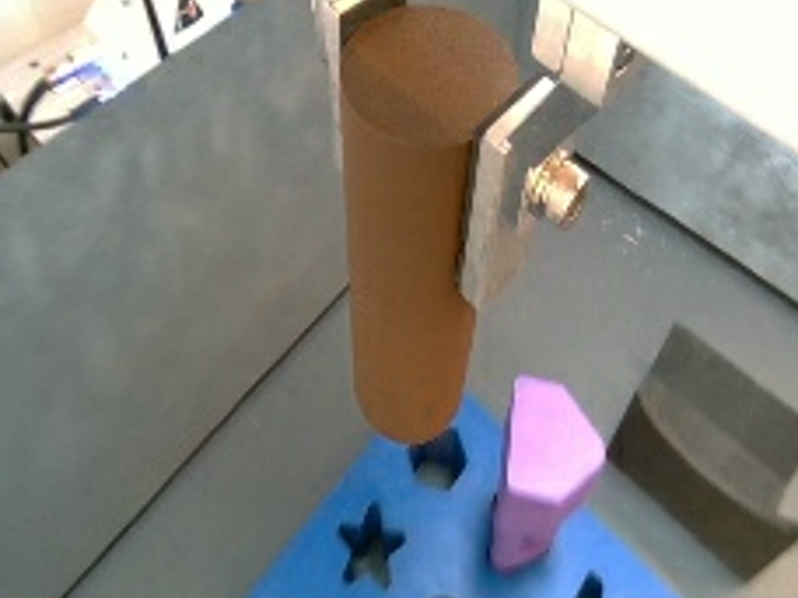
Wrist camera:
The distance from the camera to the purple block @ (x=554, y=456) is 28.7 cm.
